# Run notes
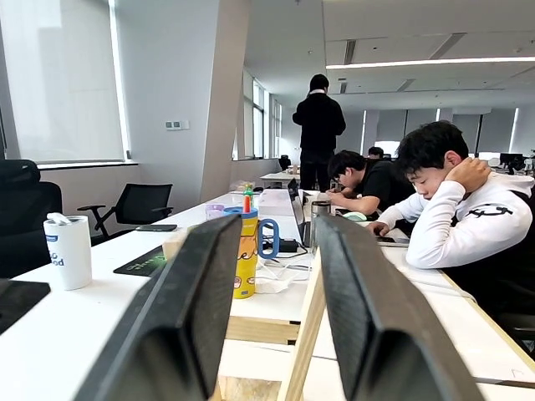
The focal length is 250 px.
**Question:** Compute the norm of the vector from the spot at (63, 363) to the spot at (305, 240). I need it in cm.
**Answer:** 68.7

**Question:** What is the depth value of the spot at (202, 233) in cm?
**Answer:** 7.4

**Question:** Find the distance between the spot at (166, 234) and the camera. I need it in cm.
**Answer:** 109.3

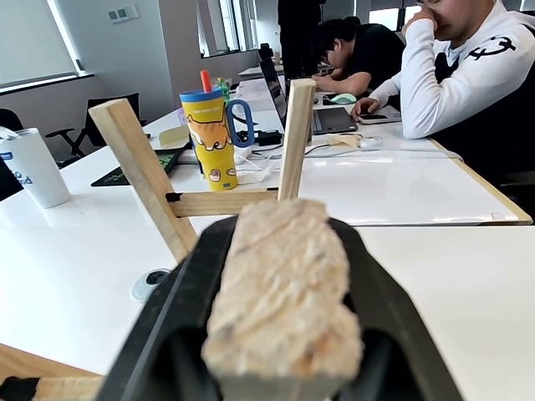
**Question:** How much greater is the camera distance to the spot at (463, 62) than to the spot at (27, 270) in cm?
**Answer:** 22.7

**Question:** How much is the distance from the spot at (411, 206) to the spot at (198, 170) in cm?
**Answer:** 52.6

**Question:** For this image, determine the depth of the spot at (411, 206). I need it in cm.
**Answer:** 44.3

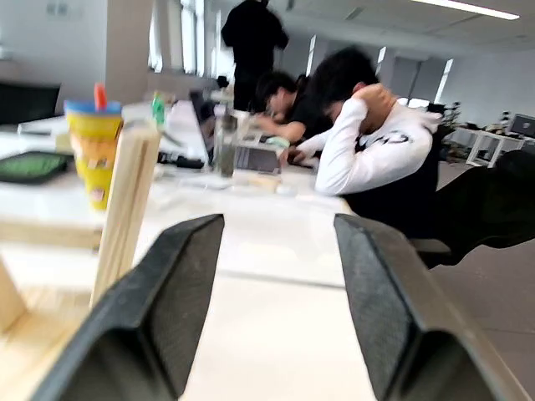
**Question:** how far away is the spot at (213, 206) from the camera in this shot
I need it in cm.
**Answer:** 59.0

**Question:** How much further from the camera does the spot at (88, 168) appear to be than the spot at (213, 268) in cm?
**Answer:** 35.6

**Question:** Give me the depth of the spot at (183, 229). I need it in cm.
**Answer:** 7.4

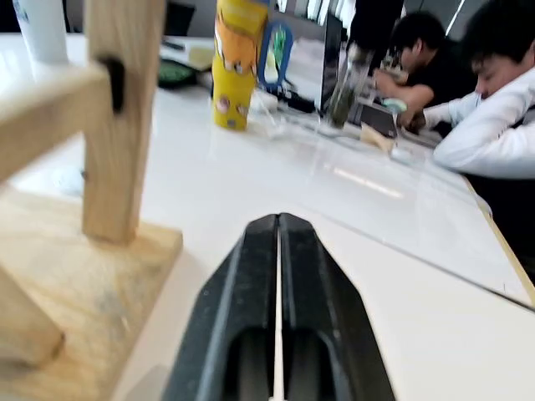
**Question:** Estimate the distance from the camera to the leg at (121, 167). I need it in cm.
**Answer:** 15.9

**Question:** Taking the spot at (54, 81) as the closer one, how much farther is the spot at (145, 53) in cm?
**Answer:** 2.7

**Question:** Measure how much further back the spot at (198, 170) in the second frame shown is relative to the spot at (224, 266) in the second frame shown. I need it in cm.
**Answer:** 63.4

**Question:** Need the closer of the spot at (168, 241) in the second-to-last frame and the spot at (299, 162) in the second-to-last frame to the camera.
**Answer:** spot at (168, 241) in the second-to-last frame

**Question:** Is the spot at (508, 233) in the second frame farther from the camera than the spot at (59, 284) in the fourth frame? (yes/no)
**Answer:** Yes

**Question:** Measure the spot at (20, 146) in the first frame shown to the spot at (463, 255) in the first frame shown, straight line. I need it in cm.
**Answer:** 248.5

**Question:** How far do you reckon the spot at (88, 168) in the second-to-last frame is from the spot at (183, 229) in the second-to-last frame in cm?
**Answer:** 48.2

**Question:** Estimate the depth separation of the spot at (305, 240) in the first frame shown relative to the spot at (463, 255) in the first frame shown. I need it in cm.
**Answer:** 21.8

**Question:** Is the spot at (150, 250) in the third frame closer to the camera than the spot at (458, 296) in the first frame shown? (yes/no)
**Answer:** Yes

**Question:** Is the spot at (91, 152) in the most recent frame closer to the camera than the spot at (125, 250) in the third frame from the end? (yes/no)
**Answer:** Yes

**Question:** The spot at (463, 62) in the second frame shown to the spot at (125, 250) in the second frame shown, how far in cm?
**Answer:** 87.9

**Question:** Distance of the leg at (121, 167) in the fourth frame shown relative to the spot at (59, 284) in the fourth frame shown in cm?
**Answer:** 8.1

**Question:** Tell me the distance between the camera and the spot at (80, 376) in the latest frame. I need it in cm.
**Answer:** 12.5

